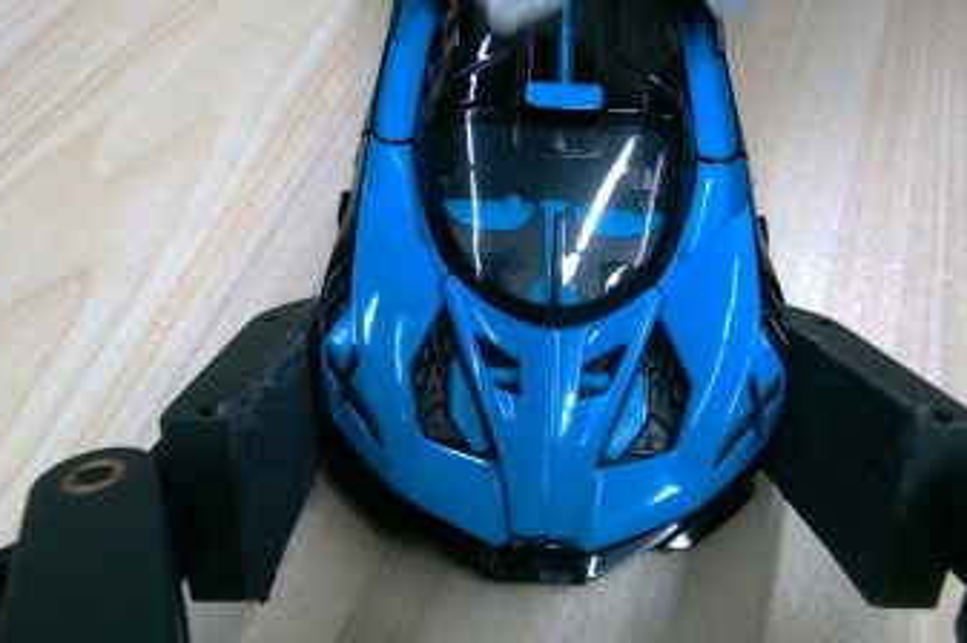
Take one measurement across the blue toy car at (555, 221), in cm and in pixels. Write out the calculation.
True size ≈ 8.1 cm
Edge pixels: (546, 578), (561, 10)
Size in the image = √((561 − 546)² + (578 − 10)²) = 568 px
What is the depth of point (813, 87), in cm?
13.9
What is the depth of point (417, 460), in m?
0.074
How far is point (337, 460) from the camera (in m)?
0.085
